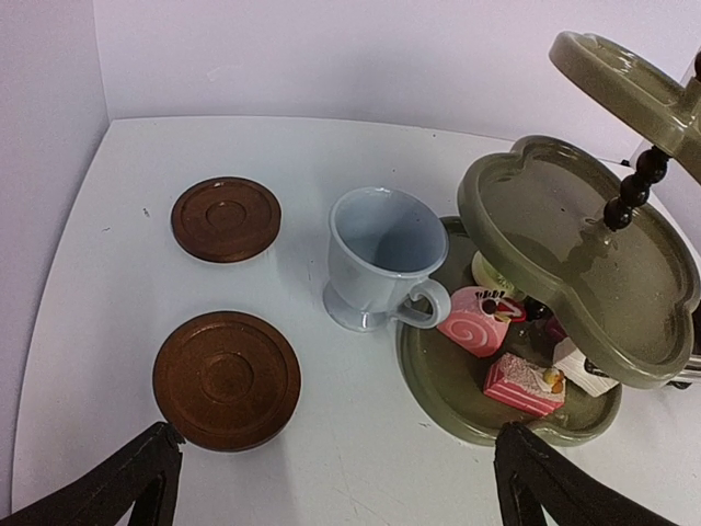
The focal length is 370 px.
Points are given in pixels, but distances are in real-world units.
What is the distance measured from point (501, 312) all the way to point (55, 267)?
0.405 metres

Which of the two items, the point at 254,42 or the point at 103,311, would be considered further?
the point at 254,42

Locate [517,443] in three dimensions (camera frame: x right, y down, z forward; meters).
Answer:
(0.046, 0.049, 0.081)

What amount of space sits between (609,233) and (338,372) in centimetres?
24.1

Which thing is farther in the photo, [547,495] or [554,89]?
[554,89]

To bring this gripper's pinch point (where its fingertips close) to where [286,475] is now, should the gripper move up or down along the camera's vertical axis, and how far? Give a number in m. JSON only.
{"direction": "down", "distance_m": 0.097}

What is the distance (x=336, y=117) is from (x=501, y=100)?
28.5 centimetres

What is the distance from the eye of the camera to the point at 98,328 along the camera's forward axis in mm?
260

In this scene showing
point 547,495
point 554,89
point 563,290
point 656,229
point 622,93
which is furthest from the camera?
point 554,89

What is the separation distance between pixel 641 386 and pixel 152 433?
25.1cm

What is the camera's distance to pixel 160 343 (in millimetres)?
266

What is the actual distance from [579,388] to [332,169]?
0.371 meters

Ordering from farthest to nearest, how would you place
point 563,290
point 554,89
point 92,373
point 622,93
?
point 554,89
point 92,373
point 563,290
point 622,93

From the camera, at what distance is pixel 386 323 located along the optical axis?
0.315 m

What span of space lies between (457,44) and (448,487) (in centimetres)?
54.7

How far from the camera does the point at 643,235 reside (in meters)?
0.258

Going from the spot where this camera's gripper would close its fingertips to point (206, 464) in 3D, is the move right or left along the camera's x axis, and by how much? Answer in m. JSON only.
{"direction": "left", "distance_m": 0.091}

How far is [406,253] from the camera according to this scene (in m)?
0.295

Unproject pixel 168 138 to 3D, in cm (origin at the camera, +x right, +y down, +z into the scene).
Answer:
(-22.3, -15.2, 43.2)

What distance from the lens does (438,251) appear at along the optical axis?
0.850 ft

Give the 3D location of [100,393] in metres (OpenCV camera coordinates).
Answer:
(-0.181, 0.104, 0.227)

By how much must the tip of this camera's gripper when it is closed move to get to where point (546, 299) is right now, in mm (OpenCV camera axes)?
(122, -27, 103)

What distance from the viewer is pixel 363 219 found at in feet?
0.964

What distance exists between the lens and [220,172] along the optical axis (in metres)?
0.406

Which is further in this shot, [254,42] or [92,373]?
[254,42]

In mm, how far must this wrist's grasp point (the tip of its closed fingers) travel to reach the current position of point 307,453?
168

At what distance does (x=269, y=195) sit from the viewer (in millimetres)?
379
